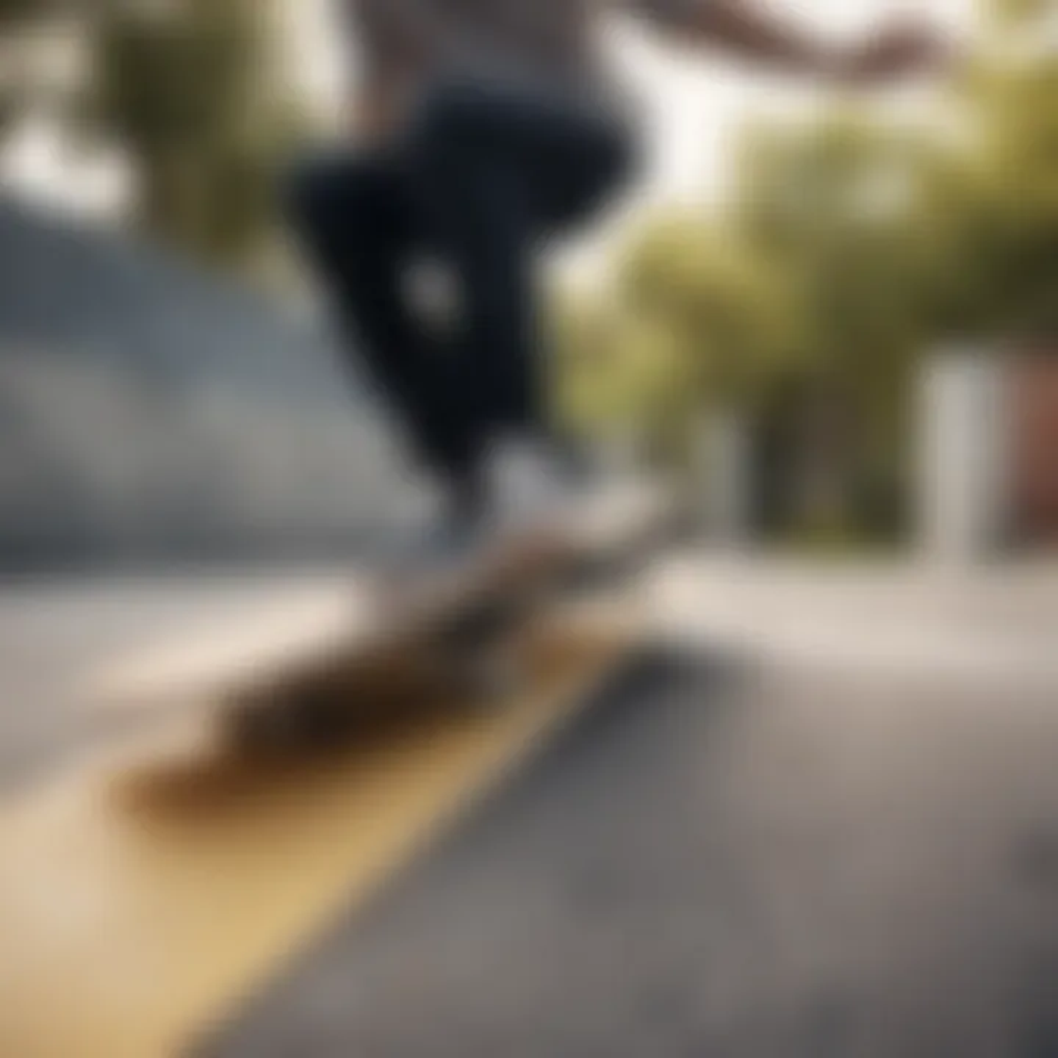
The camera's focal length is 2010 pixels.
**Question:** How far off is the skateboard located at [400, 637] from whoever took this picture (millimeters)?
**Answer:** roughly 2487 mm

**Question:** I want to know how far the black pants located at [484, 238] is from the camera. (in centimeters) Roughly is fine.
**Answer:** roughly 277 cm

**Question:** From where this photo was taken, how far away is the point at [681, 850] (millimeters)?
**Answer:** roughly 2053 mm

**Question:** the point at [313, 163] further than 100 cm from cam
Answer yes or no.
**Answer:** yes

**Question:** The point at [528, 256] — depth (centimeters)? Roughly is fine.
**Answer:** roughly 284 cm

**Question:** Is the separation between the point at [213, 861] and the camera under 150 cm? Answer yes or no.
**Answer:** no

